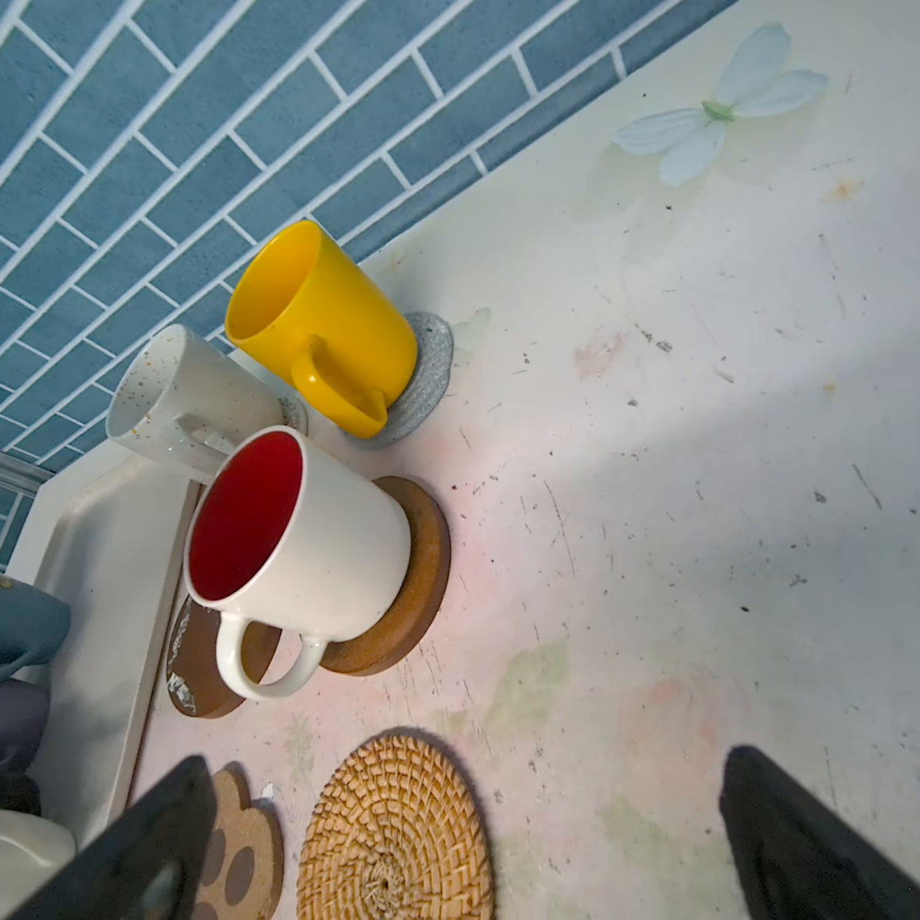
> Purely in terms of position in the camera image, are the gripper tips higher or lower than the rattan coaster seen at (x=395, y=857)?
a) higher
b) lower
a) higher
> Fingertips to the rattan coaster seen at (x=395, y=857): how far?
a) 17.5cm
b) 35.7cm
a) 17.5cm
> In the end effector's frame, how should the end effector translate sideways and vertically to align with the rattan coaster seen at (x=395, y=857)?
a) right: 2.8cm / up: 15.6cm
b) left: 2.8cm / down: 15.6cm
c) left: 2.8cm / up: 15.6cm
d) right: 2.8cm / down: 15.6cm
b) left: 2.8cm / down: 15.6cm
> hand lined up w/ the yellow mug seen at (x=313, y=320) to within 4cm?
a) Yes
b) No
b) No
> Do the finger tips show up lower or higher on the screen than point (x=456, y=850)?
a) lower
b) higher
b) higher
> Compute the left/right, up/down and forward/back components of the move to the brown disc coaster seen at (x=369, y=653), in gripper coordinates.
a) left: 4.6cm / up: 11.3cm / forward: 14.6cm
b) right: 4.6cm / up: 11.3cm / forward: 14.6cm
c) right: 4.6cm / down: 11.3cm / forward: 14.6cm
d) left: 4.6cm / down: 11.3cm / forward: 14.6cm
d) left: 4.6cm / down: 11.3cm / forward: 14.6cm
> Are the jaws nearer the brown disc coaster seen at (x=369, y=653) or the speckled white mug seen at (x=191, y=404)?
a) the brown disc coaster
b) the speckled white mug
a) the brown disc coaster
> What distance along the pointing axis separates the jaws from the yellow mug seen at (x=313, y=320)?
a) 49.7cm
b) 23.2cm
b) 23.2cm
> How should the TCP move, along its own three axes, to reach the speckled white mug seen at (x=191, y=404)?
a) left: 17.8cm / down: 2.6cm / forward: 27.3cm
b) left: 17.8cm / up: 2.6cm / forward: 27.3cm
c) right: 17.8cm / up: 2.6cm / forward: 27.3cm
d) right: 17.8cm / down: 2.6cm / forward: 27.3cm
a) left: 17.8cm / down: 2.6cm / forward: 27.3cm
